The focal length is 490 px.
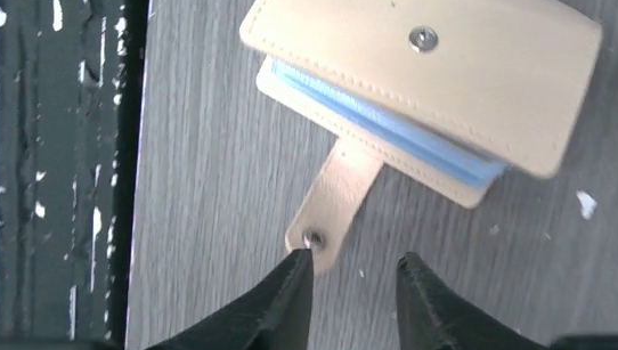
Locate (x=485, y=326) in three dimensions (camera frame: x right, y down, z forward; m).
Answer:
(0.031, 0.027, 0.084)

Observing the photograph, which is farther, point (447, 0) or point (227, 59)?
point (227, 59)

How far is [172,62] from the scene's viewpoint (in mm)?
217

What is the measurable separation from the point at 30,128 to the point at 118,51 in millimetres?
58

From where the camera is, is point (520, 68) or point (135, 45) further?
point (135, 45)

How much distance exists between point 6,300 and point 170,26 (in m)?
0.156

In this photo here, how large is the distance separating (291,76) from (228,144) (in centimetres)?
4.3

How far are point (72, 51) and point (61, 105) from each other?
0.079 ft

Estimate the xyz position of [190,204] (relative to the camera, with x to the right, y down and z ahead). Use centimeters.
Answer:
(-5.1, 1.3, 22.5)

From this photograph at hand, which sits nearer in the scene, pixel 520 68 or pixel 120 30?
pixel 520 68

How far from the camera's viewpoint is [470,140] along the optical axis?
14.0 cm

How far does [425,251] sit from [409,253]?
0.050 metres

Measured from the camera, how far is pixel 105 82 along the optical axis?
224 millimetres

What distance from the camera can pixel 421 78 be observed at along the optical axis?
14.6cm

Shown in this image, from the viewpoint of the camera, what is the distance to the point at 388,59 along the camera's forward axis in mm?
148

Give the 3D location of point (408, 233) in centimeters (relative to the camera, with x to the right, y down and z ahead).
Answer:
(4.2, 2.4, 20.4)

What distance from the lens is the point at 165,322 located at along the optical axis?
0.777 feet

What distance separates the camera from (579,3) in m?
0.177

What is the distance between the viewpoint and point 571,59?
148 millimetres

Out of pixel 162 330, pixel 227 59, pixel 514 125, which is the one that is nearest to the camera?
pixel 514 125

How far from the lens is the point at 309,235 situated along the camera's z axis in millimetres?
199

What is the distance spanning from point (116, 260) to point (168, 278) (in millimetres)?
27

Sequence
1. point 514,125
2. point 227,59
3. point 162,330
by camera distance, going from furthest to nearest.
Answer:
point 162,330 > point 227,59 > point 514,125
